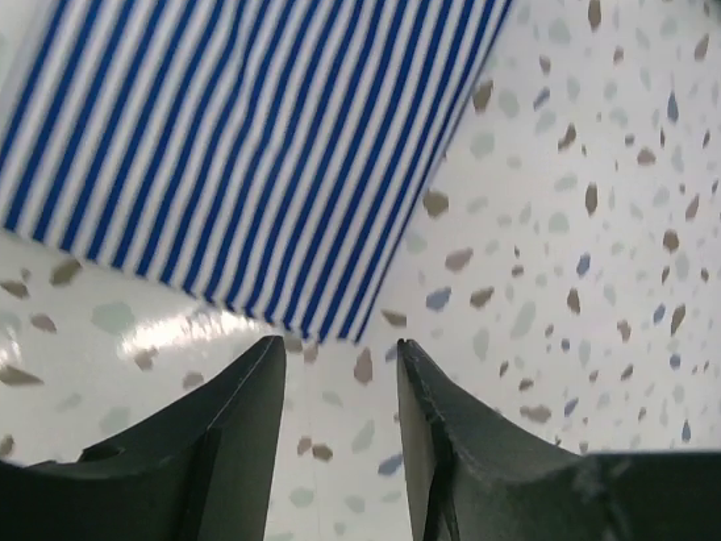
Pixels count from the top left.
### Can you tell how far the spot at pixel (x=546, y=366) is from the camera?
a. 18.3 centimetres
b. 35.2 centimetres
b. 35.2 centimetres

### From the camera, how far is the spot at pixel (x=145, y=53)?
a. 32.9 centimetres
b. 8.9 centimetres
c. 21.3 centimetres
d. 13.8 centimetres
c. 21.3 centimetres

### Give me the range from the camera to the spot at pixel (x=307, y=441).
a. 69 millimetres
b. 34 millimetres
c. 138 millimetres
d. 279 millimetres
d. 279 millimetres

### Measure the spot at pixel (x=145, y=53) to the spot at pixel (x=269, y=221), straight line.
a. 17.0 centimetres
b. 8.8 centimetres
b. 8.8 centimetres

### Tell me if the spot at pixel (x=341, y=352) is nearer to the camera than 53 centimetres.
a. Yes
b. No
a. Yes

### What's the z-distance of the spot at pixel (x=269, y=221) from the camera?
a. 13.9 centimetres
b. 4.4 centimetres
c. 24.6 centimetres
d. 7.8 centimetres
c. 24.6 centimetres

